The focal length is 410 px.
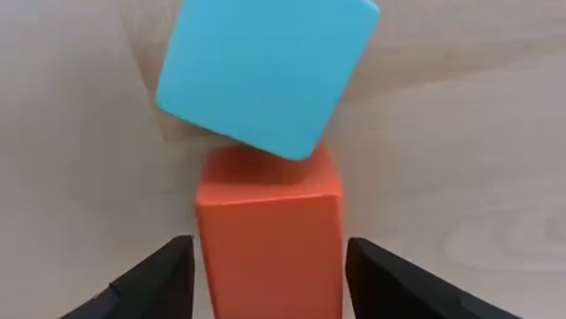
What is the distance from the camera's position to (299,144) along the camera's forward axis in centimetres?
7.3

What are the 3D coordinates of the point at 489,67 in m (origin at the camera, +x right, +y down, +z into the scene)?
(0.049, -0.022, 0.104)

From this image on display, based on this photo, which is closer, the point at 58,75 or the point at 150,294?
the point at 150,294

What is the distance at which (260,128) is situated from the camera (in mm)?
71

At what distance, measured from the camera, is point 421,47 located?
10.1 cm

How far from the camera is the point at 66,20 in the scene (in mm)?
93

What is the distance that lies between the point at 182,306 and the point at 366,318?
0.041 meters

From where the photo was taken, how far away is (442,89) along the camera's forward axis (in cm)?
10.6

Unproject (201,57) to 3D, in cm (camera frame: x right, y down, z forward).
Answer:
(-1.3, -1.7, 6.7)

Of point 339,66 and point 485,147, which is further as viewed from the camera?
point 485,147

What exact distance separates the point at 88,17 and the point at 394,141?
0.266ft

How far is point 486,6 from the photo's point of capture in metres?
0.099

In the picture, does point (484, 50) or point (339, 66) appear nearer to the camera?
point (339, 66)

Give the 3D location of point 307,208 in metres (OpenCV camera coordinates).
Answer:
(0.004, 0.009, 0.079)

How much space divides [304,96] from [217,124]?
0.015 m

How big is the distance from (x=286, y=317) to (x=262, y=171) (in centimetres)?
3.2

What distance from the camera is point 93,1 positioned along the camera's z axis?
0.302 feet

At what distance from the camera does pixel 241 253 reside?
82 millimetres

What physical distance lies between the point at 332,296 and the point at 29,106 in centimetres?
8.8

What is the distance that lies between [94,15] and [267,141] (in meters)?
0.055

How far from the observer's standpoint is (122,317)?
6.1cm
